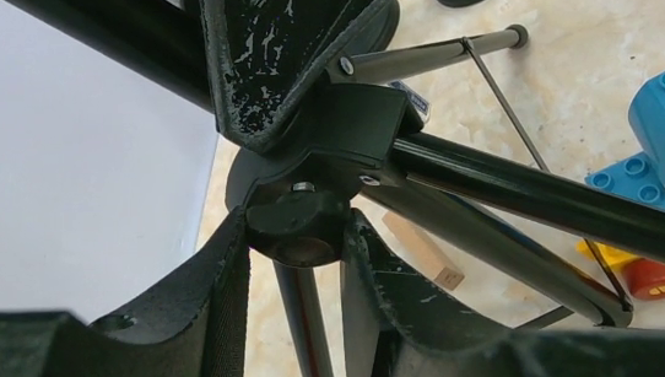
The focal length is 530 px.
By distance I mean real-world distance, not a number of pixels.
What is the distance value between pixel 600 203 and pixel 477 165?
0.03 metres

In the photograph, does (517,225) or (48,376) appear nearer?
(48,376)

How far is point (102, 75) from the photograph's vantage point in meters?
0.68

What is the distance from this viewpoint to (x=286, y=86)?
0.427 ft

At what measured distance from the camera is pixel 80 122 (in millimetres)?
645

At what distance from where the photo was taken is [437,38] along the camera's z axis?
50.1 cm

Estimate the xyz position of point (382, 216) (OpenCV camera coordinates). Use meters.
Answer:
(0.042, 0.024, 0.465)

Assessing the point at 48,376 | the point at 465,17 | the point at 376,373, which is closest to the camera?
the point at 48,376

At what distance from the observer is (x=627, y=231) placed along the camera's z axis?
0.446 feet

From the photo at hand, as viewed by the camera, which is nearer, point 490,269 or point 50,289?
point 490,269

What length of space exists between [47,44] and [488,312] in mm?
597

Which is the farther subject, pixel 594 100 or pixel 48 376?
pixel 594 100

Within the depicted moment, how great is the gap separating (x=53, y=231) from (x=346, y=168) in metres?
0.57

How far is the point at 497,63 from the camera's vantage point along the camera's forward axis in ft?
1.44

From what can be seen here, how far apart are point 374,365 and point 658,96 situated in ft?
0.63

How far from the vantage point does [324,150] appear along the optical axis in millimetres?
133

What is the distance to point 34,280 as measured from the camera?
0.57 meters

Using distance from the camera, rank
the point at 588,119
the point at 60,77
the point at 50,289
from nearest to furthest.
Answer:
the point at 588,119 < the point at 50,289 < the point at 60,77

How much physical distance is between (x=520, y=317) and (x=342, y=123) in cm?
26.1

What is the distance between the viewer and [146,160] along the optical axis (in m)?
0.70

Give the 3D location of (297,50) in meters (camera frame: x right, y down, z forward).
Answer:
(-0.009, -0.033, 0.127)

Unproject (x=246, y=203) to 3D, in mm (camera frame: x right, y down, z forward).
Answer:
(-23, 4, 141)

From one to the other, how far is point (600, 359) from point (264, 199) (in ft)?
0.37
